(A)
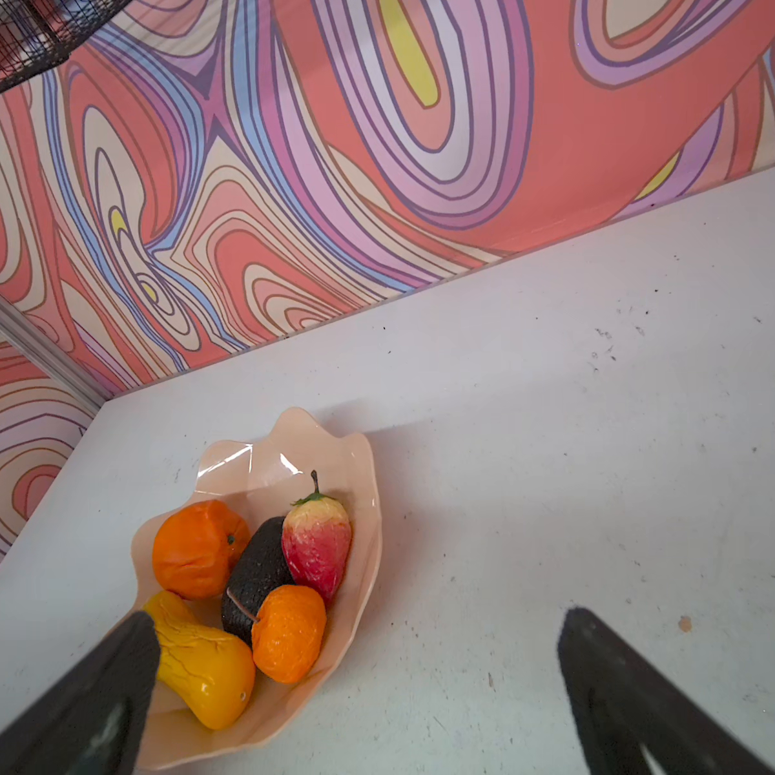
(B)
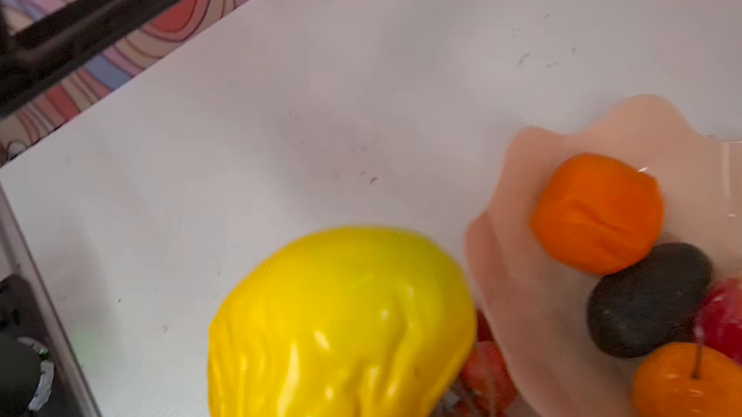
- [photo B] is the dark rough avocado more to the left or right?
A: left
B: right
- B
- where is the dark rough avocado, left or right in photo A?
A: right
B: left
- B
